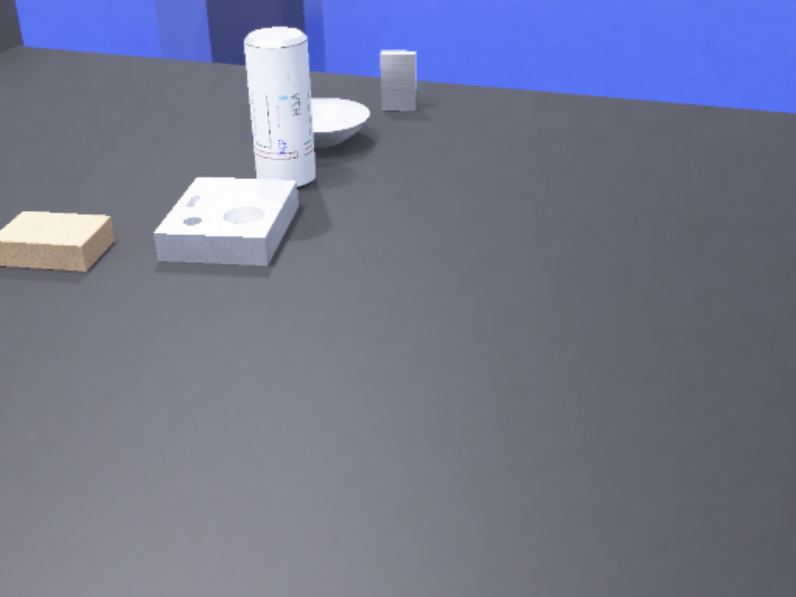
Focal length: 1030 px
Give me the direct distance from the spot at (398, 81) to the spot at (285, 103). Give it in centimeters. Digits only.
23.8
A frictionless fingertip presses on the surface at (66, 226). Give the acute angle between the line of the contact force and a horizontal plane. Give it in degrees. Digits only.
90
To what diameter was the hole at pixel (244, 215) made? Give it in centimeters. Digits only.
3.3
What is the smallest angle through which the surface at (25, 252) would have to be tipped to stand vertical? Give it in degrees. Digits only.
0
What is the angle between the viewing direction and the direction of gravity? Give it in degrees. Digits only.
61
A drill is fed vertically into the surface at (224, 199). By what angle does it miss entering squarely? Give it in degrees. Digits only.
0
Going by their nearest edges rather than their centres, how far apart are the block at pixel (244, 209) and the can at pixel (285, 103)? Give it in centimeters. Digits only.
2.8
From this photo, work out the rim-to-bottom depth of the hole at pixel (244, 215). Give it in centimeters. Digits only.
1.2
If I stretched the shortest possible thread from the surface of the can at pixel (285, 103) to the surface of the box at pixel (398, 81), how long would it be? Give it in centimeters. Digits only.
18.1
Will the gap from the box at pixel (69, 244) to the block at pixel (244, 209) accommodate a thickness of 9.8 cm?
No
